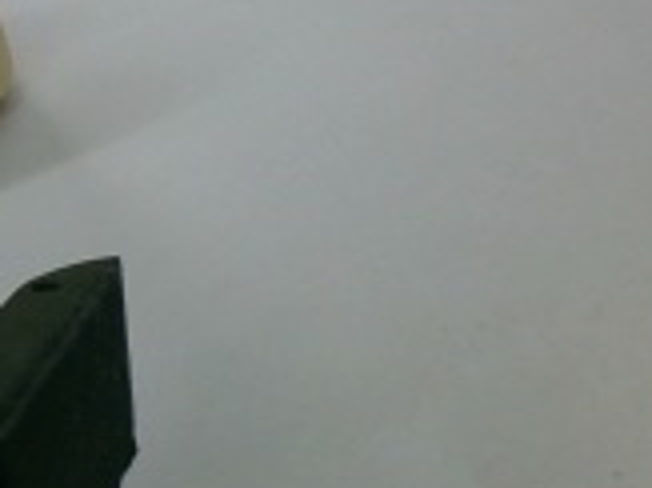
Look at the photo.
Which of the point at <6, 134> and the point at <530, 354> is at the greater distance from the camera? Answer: The point at <6, 134>
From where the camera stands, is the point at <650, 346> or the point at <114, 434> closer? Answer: The point at <114, 434>
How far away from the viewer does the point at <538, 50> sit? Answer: About 11.0 inches
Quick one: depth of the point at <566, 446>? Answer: About 6.8 inches
